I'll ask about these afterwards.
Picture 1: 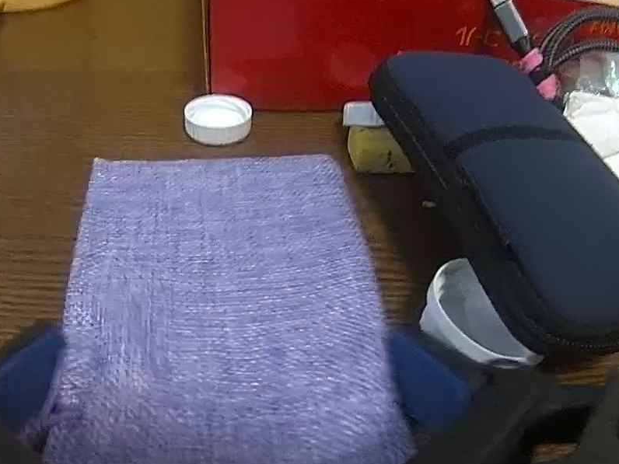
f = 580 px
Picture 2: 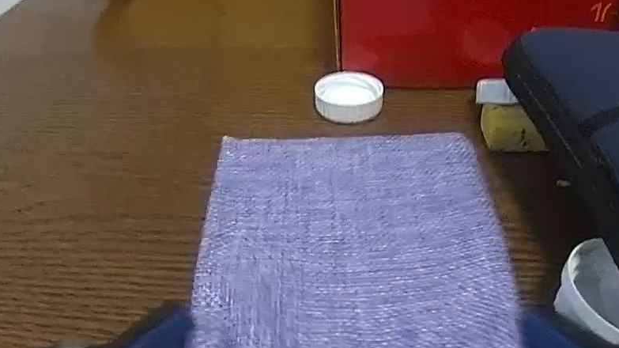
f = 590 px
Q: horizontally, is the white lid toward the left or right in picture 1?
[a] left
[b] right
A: [b] right
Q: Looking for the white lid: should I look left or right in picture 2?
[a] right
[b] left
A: [a] right
